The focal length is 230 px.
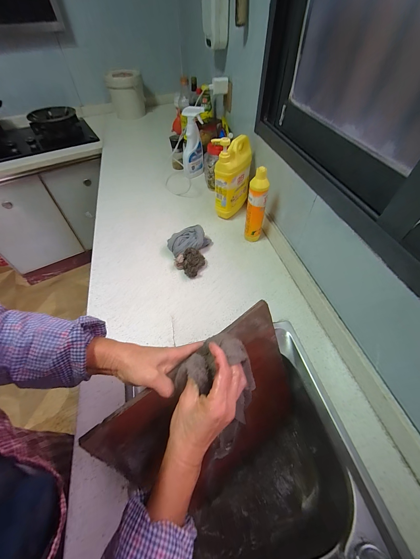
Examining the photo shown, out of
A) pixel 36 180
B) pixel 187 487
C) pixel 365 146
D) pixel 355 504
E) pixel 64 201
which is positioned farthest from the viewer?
pixel 64 201

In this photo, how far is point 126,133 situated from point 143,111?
0.188m

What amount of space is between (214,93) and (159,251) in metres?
0.699

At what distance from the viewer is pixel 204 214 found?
84.7 cm

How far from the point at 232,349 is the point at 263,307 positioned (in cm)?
10.3

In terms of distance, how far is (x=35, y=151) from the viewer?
1.150 meters

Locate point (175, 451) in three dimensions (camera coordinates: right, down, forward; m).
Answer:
(-0.040, 0.202, 0.268)

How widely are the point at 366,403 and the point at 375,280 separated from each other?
25.3 cm

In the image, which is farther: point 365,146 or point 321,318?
point 321,318

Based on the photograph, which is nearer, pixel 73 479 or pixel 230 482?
pixel 73 479

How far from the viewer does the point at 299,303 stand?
61.4 centimetres

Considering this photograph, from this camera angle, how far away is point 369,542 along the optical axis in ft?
1.144

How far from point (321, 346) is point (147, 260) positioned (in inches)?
21.46

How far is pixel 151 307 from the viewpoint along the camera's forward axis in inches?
23.95

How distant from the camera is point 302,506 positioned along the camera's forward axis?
47.3 cm

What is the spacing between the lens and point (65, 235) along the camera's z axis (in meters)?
1.532

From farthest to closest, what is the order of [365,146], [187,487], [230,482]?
1. [230,482]
2. [365,146]
3. [187,487]

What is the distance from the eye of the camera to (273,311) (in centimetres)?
59.8

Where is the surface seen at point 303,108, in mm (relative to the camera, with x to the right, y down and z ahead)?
(236, -433, 577)

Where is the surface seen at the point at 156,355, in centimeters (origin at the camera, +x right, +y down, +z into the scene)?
(-7.7, 10.8, 32.4)

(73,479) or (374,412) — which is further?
(374,412)

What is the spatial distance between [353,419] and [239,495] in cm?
29.1

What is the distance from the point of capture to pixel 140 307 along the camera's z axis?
0.609 meters
